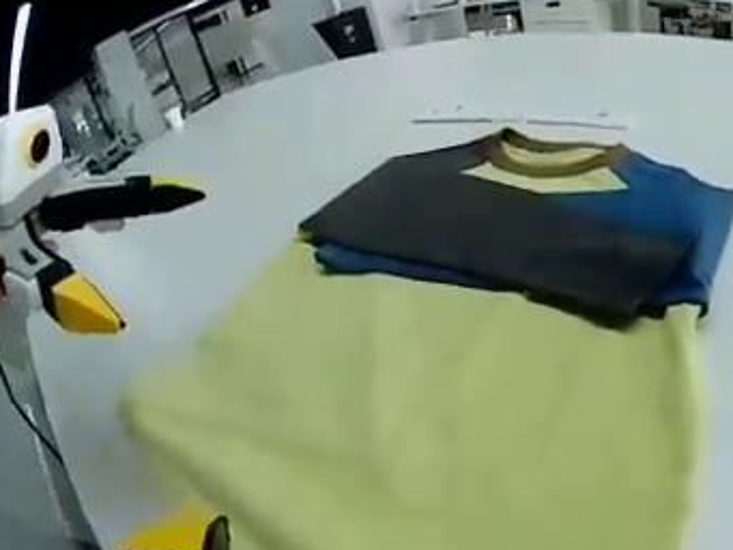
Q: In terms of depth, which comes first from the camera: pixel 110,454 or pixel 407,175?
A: Pixel 110,454.
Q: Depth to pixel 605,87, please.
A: 524 millimetres.
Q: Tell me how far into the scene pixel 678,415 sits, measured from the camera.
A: 161 millimetres.
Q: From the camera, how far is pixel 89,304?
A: 212 millimetres.
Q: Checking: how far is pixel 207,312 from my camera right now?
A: 387 millimetres.
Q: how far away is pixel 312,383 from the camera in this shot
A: 268 millimetres.
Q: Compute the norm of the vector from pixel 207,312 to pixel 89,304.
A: 176 millimetres.
